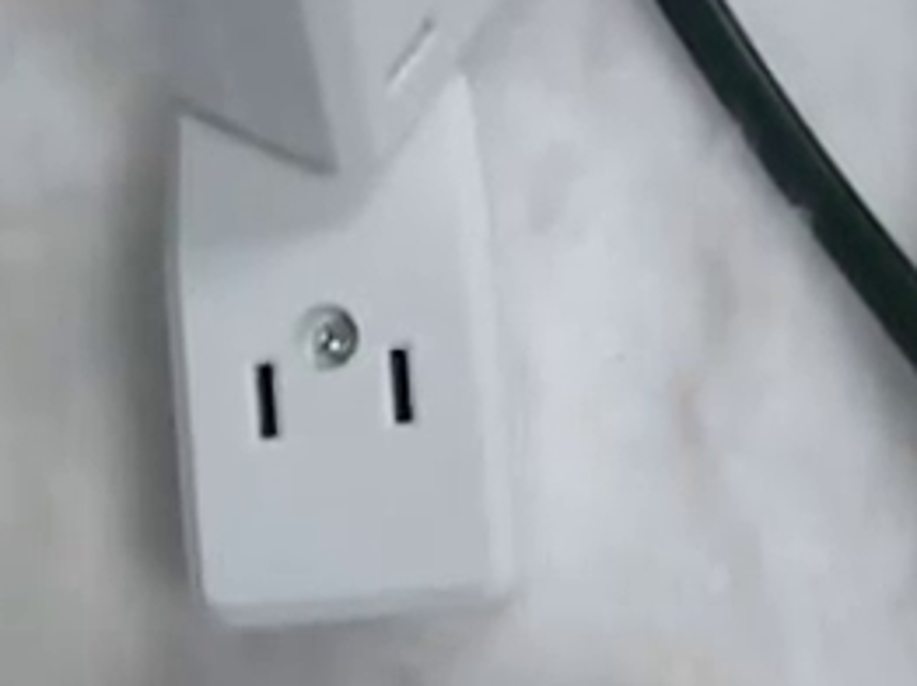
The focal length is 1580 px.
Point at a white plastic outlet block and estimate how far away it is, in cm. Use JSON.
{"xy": [344, 432], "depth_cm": 13.6}
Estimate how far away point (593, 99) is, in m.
0.152
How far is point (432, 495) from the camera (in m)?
0.134
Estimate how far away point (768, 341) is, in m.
0.146
